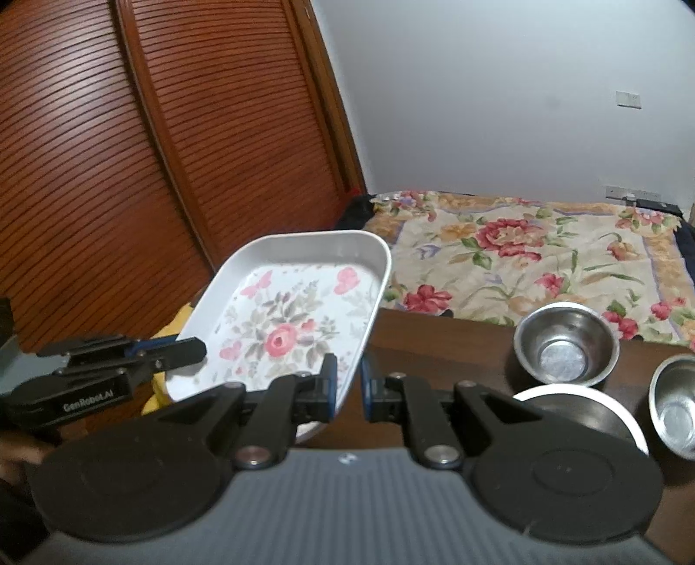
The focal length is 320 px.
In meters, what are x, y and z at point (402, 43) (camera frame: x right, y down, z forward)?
(0.331, -1.511, 1.570)

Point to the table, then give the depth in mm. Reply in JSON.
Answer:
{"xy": [435, 343], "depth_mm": 404}

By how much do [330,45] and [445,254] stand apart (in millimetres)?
1795

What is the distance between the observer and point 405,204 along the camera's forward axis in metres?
1.36

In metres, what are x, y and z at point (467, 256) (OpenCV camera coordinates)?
(0.384, -0.093, 0.998)

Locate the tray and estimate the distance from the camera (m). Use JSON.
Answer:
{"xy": [304, 244], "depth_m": 0.209}

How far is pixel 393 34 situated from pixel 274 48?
3.594ft

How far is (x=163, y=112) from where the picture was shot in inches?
26.33

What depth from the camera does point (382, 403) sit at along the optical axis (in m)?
0.09

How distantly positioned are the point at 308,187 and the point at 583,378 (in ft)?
3.72

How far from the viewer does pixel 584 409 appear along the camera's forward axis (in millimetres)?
212

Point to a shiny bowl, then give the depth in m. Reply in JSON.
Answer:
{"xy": [565, 348], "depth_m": 0.319}

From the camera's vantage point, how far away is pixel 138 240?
709 millimetres

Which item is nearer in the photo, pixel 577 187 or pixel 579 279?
pixel 579 279

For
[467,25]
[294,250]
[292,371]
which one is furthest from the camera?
[467,25]

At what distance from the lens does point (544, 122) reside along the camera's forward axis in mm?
1448

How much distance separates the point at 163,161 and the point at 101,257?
1.008ft

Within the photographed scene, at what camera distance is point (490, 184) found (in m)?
1.90

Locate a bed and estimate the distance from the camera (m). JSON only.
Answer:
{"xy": [521, 252], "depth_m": 0.936}

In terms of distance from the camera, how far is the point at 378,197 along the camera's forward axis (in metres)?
1.41

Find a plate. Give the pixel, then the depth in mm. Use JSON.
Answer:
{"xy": [578, 404], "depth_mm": 217}

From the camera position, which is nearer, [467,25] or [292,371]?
[292,371]
